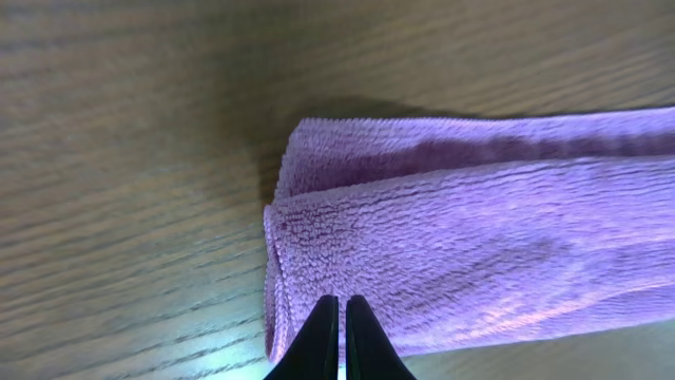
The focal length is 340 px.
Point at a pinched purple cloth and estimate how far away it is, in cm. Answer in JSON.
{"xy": [490, 223], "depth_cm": 17.9}
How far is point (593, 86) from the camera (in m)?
0.198
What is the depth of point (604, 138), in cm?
20.0
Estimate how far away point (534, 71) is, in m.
0.190
